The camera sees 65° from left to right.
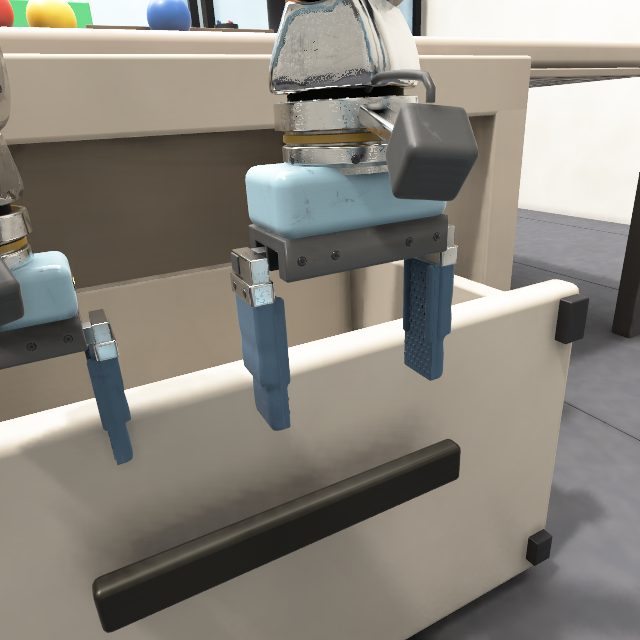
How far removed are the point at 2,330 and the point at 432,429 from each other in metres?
0.397

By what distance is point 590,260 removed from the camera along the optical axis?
7.129ft

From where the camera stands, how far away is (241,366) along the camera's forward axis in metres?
0.412

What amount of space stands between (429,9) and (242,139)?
343.1cm

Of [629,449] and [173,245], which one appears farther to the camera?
[173,245]

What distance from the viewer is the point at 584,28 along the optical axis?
108.77 inches

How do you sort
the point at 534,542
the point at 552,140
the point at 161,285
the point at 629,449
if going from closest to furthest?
1. the point at 534,542
2. the point at 161,285
3. the point at 629,449
4. the point at 552,140

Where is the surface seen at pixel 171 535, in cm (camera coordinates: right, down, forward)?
(-12.2, 17.7, 40.9)

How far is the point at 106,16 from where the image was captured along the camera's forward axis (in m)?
2.898

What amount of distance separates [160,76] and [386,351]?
33.0 centimetres

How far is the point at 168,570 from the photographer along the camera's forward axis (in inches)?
13.87

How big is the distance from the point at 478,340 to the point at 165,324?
50.7 centimetres

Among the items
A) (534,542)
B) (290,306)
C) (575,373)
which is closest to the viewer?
(534,542)

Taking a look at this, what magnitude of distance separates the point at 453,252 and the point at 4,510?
0.341 m

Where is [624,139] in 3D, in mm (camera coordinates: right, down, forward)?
(1646, -976, 2699)

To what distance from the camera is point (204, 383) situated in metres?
0.390

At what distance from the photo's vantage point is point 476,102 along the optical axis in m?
0.638

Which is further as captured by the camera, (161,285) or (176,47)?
(161,285)

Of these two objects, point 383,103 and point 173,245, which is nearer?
point 383,103

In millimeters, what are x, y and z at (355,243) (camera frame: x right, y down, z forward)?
(17, -37, 242)

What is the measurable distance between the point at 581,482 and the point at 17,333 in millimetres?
934

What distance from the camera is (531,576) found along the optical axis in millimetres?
719

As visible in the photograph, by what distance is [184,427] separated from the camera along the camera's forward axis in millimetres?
384
